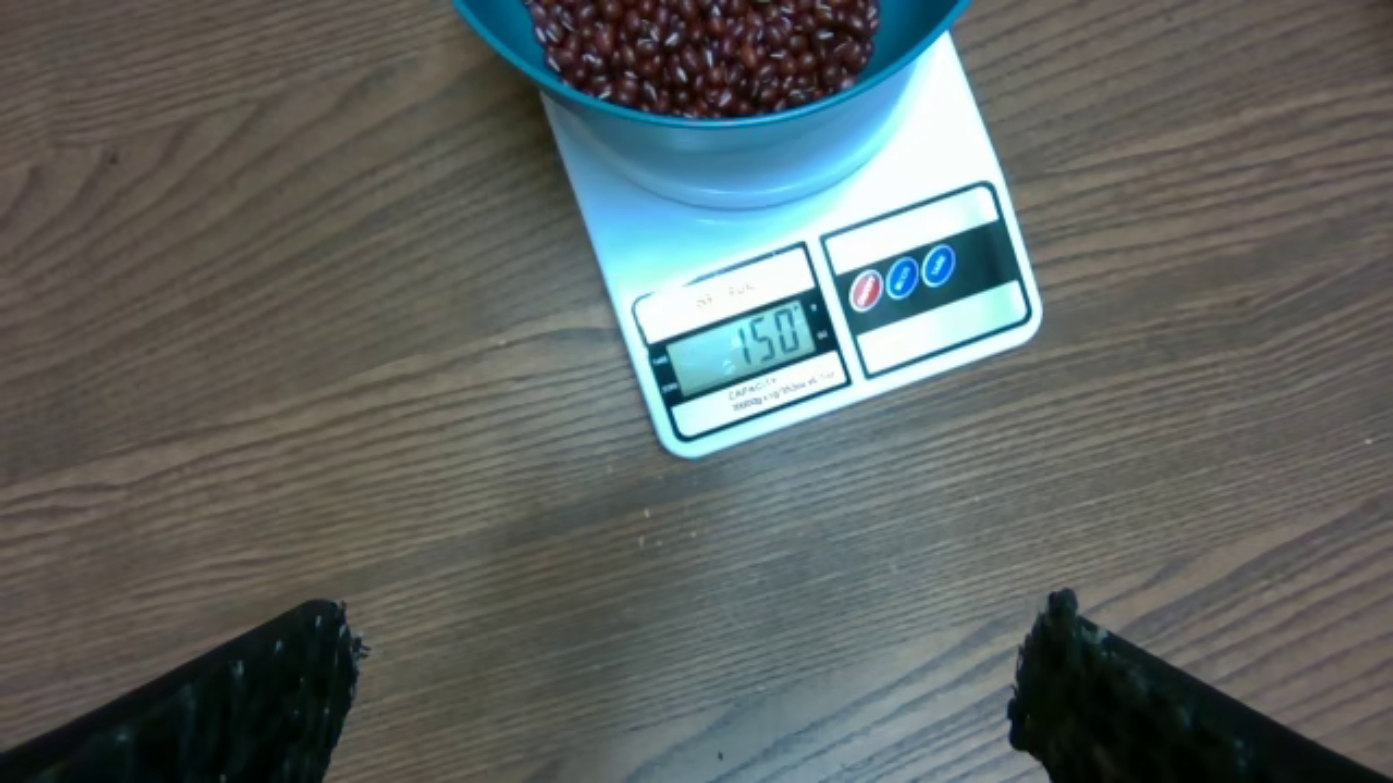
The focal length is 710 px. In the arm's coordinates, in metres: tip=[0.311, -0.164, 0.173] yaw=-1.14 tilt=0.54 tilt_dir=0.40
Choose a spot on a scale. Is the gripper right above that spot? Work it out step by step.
Scale: pixel (952, 164)
Going straight down, the gripper lands at: (689, 522)
Gap right in the picture ≈ 0.095 m
Gap up in the picture ≈ 0.133 m
Picture right, in the arm's axes = (cos(yaw), sin(yaw)) = (cos(-1.14), sin(-1.14)) = (0.418, -0.909)
Picture up, in the arm's axes = (-sin(yaw), cos(yaw)) = (0.909, 0.418)
Move = gap right × picture right + gap up × picture up = 0.095 × (0.418, -0.909) + 0.133 × (0.909, 0.418) = (0.161, -0.031) m
New position = tip + move = (0.311, -0.164) + (0.161, -0.031) = (0.472, -0.195) m
Length of the move = √(0.161² + (-0.031)²) = 0.164 m
Lined up (within 0.02 m)? 0.164 ≥ 0.02, so no
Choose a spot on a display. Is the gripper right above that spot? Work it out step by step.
Display: pixel (752, 340)
Going straight down, the gripper lands at: (689, 522)
Gap right in the picture ≈ 0.022 m
Gap up in the picture ≈ 0.068 m
Picture right, in the arm's axes = (cos(yaw), sin(yaw)) = (cos(-1.14), sin(-1.14)) = (0.418, -0.909)
Picture up, in the arm's axes = (-sin(yaw), cos(yaw)) = (0.909, 0.418)
Move = gap right × picture right + gap up × picture up = 0.022 × (0.418, -0.909) + 0.068 × (0.909, 0.418) = (0.071, 0.008) m
New position = tip + move = (0.311, -0.164) + (0.071, 0.008) = (0.382, -0.156) m
Length of the move = √(0.071² + 0.008²) = 0.071 m
Lined up (within 0.02 m)? 0.071 ≥ 0.02, so no
